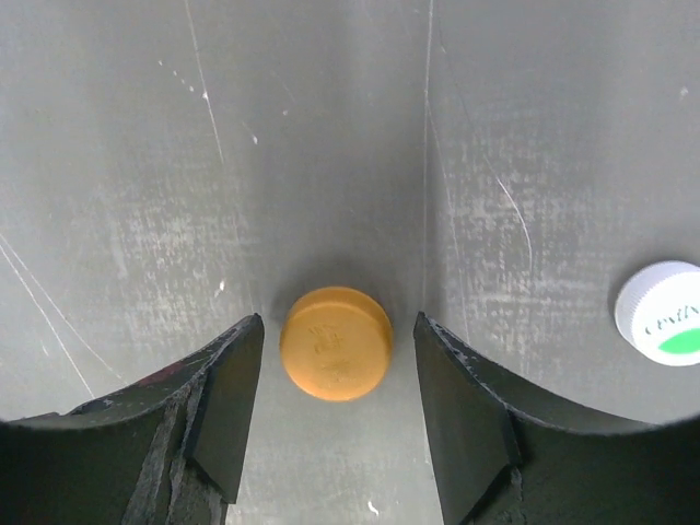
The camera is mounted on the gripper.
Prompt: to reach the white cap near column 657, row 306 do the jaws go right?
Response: Yes

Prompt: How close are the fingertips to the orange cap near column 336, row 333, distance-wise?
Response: 0.003 metres

